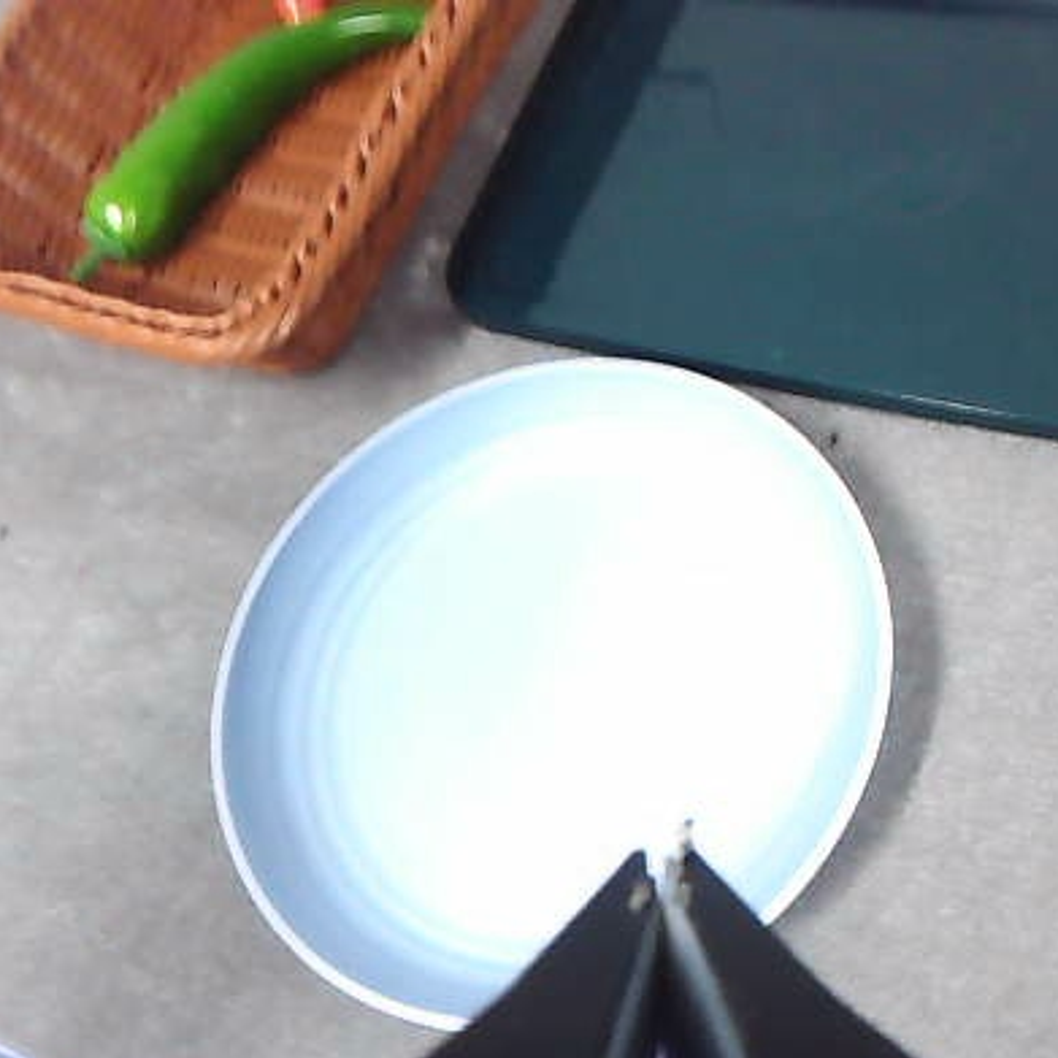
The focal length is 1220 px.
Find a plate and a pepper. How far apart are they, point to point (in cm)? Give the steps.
Plate: pixel (572, 621), depth ≈ 37.0 cm
Pepper: pixel (139, 209), depth ≈ 42.3 cm
Gap across the image ≈ 20.9 cm
Depth gap = 42.3 - 37.0 = 5.3 cm
Straight-line distance = √(gap across the image² + depth gap²) = √(20.9² + 5.3²) = 21.6 cm
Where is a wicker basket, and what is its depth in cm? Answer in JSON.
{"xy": [355, 188], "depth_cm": 37.2}
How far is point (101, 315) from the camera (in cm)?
37.7
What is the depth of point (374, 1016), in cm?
34.1
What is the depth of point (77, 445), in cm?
45.0
